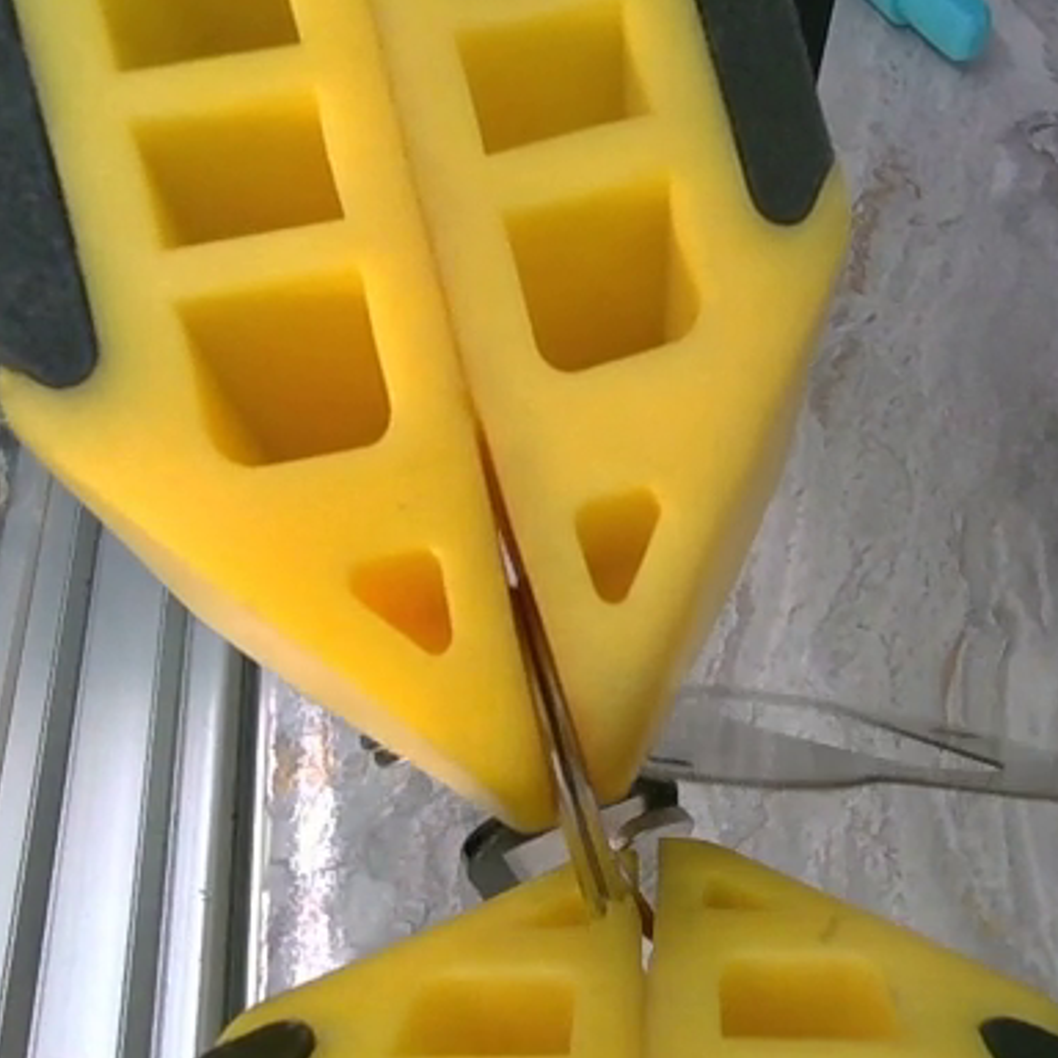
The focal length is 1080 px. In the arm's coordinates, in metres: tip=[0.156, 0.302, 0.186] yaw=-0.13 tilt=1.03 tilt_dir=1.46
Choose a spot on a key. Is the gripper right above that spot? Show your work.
Key: at (541, 668)
Going straight down, the gripper lands at: (646, 904)
Error right in the image ≈ -0.006 m
Error up in the image ≈ 0.005 m
Image right, in the arm's axes = (cos(yaw), sin(yaw)) = (cos(-0.13), sin(-0.13)) = (0.992, -0.130)
Image up, in the arm's axes = (-sin(yaw), cos(yaw)) = (0.130, 0.992)
Move = error right * image right + error up * image up = -0.006 * (0.992, -0.130) + 0.005 * (0.130, 0.992) = (-0.005, 0.006) m
Goal = tip + move = (0.156, 0.302) + (-0.005, 0.006) = (0.151, 0.308) m
Distance to move = sqrt((-0.005)^2 + 0.006^2) = 0.008 m
Lined up (within 0.02 m)? 0.008 < 0.02, so yes
